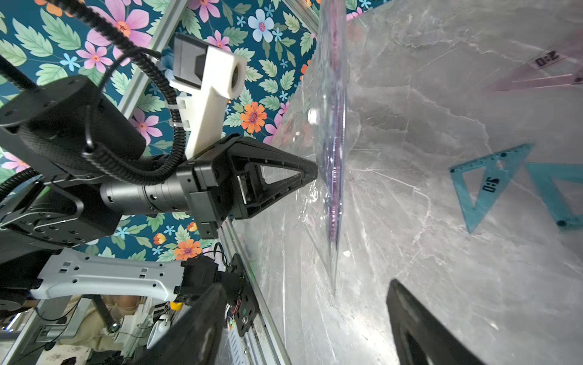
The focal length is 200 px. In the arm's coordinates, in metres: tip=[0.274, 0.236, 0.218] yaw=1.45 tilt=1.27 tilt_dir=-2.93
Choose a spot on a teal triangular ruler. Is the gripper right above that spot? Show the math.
Teal triangular ruler: pixel (502, 162)
Where the gripper would land: (451, 323)
Error right in the image ≈ 0.107 m
Error up in the image ≈ 0.133 m
Image right, in the arm's axes = (cos(yaw), sin(yaw)) = (cos(1.45), sin(1.45)) = (0.121, 0.993)
Image up, in the arm's axes = (-sin(yaw), cos(yaw)) = (-0.993, 0.121)
Move = error right × image right + error up × image up = 0.107 × (0.121, 0.993) + 0.133 × (-0.993, 0.121) = (-0.119, 0.122) m
Target = tip + move = (0.274, 0.236) + (-0.119, 0.122) = (0.155, 0.358) m
Length of the move = √((-0.119)² + 0.122²) = 0.170 m
Lined up (within 0.02 m)? 0.170 ≥ 0.02, so no
